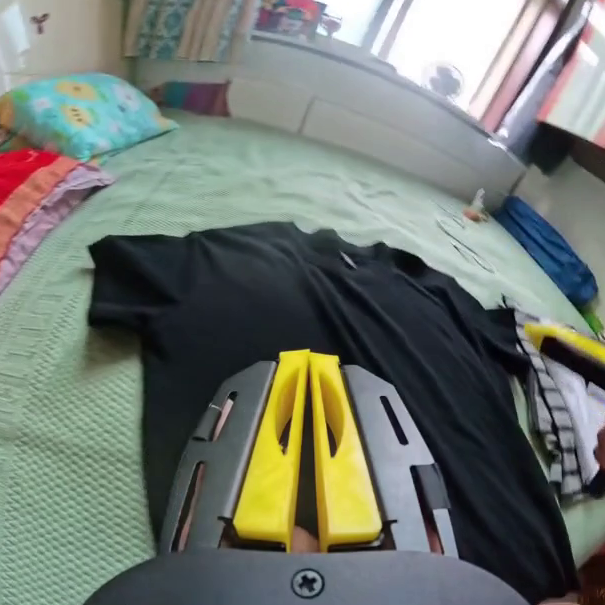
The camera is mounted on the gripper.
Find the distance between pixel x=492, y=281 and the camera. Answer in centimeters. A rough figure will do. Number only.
70
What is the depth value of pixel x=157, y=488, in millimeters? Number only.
172
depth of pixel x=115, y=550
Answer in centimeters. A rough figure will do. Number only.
13
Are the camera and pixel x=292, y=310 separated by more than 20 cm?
Yes
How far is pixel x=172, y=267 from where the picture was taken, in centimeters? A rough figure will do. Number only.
36
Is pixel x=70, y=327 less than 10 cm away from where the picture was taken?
No
